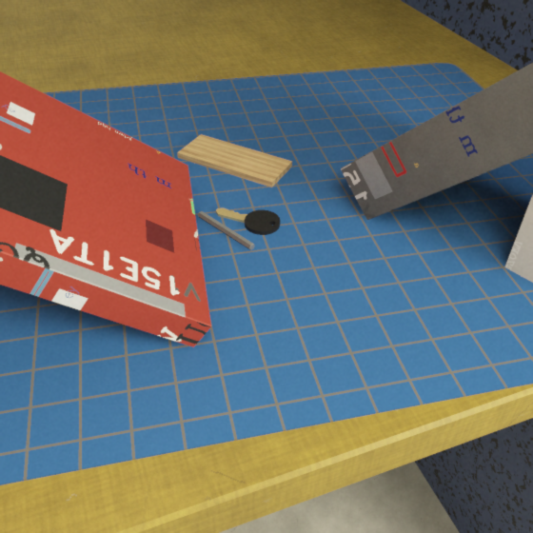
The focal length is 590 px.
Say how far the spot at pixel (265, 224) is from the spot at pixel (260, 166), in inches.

2.6

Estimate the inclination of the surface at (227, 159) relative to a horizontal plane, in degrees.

0

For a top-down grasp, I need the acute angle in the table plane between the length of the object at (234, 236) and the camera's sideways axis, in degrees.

44

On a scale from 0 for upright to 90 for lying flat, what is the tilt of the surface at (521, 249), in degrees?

0

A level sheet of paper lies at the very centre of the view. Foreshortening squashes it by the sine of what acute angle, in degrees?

41

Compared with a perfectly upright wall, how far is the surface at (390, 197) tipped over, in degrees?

0

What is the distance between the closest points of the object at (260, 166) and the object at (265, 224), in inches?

1.2

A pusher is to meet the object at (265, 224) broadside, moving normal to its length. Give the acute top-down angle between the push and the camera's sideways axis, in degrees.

79

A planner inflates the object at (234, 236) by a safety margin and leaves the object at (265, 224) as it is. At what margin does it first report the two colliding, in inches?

0.2

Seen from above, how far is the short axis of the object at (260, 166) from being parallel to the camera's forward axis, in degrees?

28

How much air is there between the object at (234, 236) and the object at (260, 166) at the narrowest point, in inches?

2.0

